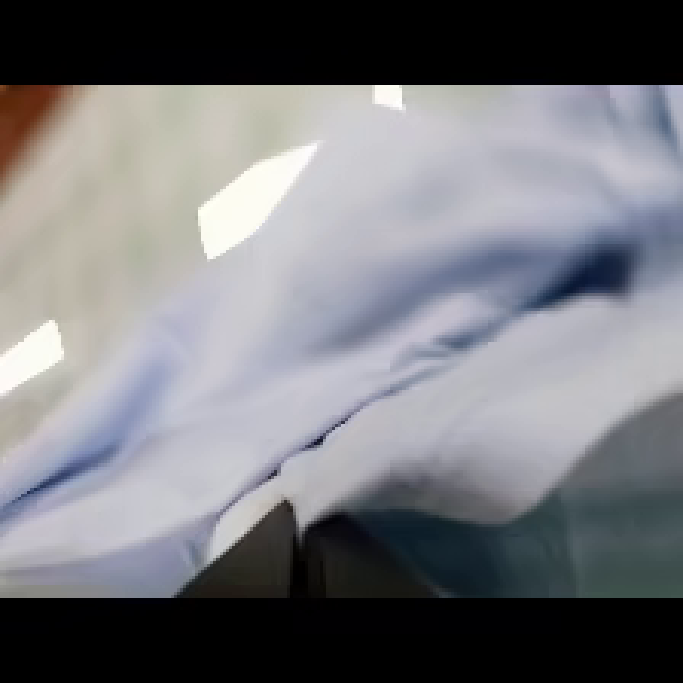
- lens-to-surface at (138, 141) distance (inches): 20
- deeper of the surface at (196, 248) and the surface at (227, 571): surface at (196, 248)
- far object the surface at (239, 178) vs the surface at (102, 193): surface at (102, 193)
